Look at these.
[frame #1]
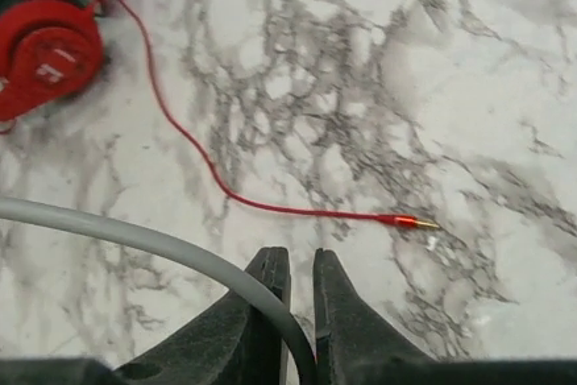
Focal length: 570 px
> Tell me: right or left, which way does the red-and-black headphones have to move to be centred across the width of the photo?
right
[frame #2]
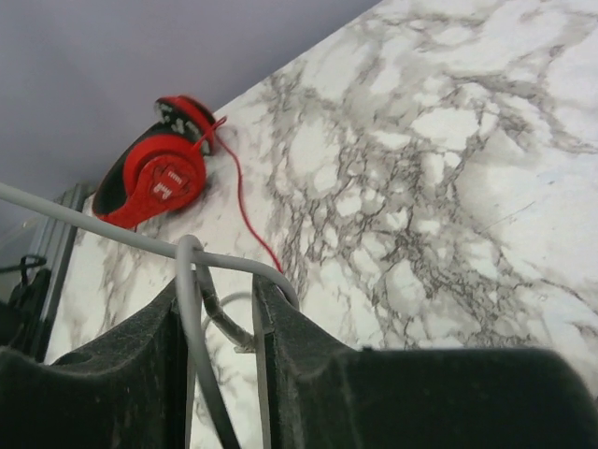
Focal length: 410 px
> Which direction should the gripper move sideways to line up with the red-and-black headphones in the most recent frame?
left
